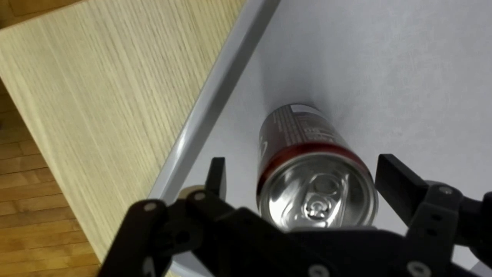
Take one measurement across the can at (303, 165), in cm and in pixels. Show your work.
Physical size ≈ 4.7 cm
Edge pixels: (258, 169), (363, 162)
Size in the image = √((363 − 258)² + (169 − 162)²) = 105 px
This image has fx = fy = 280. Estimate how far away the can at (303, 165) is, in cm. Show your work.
Distance = focal length × physical size ÷ size in the image = 280 × 4.7 ÷ 105 = 12.5 cm
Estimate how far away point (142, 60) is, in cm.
21.9
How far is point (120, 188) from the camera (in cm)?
25.5
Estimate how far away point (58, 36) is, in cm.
21.7
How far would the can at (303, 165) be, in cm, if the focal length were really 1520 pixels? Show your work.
Distance = focal length × physical size ÷ size in the image = 1520 × 4.7 ÷ 105 = 68.0 cm
